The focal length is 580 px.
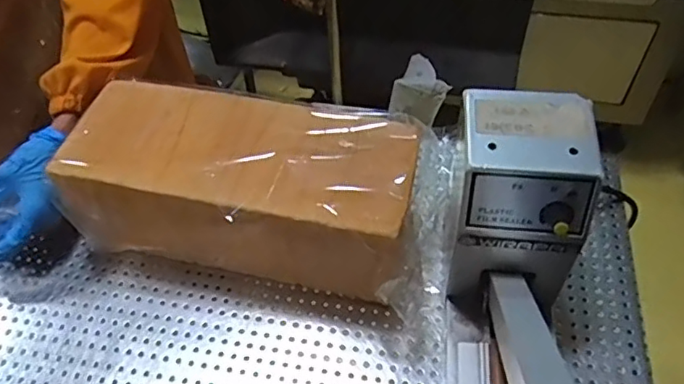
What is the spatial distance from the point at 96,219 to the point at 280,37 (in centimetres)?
115.6

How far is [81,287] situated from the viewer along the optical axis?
2.036ft

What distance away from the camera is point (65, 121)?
615 millimetres

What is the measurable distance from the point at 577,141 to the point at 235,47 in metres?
1.304

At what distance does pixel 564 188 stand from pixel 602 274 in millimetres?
205

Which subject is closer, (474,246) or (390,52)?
(474,246)

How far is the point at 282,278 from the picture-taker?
59.3 centimetres

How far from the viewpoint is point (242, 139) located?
0.564m

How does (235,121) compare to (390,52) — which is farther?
(390,52)

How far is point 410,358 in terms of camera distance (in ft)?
1.860

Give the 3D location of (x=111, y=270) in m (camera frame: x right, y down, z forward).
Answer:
(-0.251, 0.086, 0.630)

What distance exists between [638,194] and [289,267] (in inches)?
59.24

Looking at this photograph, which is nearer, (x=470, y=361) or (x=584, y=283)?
(x=470, y=361)

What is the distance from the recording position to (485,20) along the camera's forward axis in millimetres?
1526

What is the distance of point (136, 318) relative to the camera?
23.42 inches

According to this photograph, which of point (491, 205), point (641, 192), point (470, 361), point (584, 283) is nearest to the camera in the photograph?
point (491, 205)

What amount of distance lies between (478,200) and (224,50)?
50.17 inches

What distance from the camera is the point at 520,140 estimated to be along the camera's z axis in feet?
1.522

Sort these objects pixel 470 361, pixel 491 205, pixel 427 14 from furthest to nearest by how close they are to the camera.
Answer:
pixel 427 14 > pixel 470 361 > pixel 491 205

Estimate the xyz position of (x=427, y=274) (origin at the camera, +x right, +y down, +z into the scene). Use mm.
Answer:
(92, 89, 634)

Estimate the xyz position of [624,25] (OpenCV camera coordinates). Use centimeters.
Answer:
(67.8, -40.0, 140.3)

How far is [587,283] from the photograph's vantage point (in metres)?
0.601

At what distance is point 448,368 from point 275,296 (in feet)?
0.624
